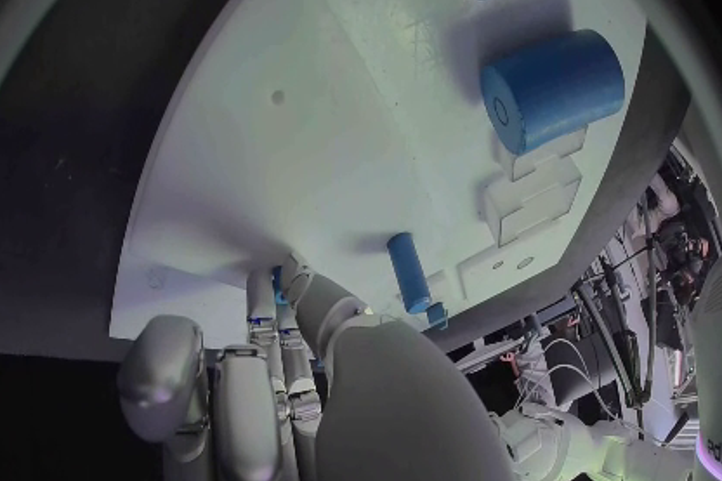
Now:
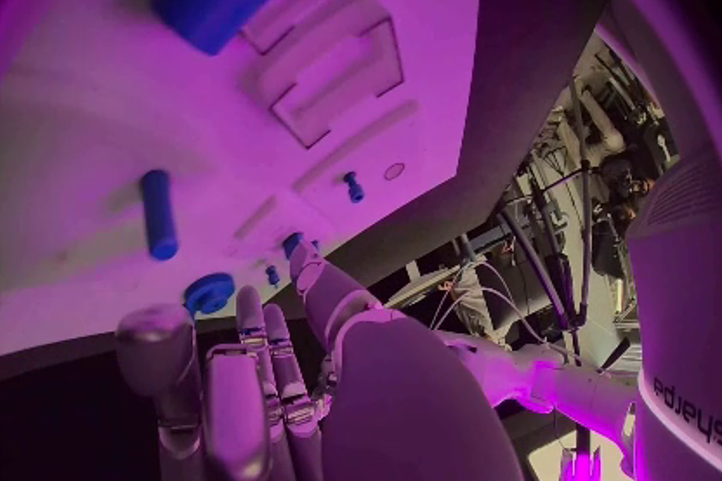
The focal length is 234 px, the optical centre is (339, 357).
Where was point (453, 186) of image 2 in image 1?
[551, 272]
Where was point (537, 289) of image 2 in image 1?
[606, 363]
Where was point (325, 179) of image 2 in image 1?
[483, 266]
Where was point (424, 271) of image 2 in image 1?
[489, 342]
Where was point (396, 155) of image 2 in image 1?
[532, 252]
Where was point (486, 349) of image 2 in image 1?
[570, 423]
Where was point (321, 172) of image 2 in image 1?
[483, 260]
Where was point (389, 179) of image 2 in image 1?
[519, 268]
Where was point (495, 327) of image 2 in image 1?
[558, 401]
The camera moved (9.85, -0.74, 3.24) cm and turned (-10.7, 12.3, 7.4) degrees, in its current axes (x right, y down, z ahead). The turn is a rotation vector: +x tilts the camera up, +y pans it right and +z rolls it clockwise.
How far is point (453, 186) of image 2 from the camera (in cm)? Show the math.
In image 1: (551, 272)
Lens distortion: too large to triangulate
Estimated depth: about 29.3 cm
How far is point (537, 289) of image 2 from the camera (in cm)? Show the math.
In image 1: (606, 363)
Lens distortion: too large to triangulate
Estimated depth: about 117.2 cm
